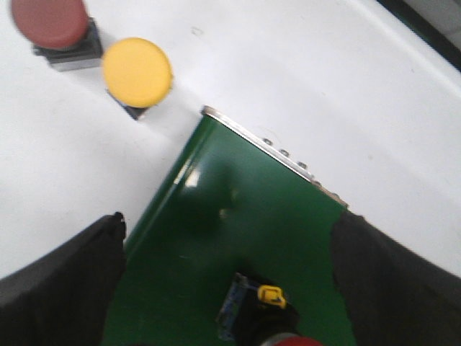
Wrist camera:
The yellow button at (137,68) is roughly 3.7cm across.
